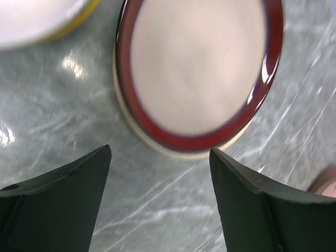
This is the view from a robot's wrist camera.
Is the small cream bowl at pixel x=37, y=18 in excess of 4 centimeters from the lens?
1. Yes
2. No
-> 1. Yes
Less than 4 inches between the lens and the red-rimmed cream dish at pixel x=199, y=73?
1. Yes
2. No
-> 2. No
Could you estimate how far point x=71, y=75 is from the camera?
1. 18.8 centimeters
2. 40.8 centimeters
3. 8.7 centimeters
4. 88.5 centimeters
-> 1. 18.8 centimeters
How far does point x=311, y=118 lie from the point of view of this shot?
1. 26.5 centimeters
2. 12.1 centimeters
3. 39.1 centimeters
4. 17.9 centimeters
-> 3. 39.1 centimeters
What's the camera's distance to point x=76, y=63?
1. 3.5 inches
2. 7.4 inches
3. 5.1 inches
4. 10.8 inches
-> 2. 7.4 inches
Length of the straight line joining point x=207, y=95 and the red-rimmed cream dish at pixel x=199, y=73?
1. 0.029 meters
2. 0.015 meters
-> 1. 0.029 meters
